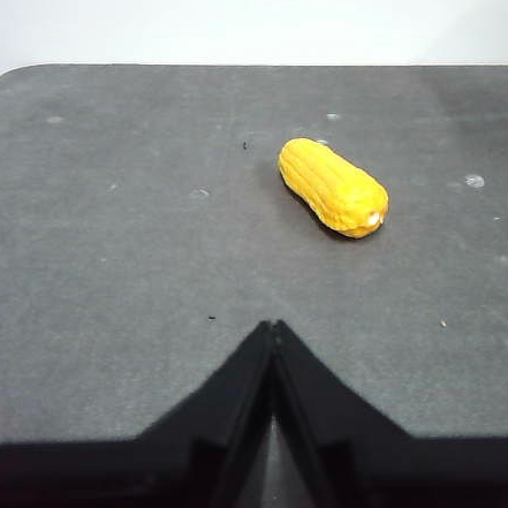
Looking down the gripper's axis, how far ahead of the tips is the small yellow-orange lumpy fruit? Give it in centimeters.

25.1

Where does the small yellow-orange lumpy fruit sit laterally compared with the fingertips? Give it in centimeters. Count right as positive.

4.2

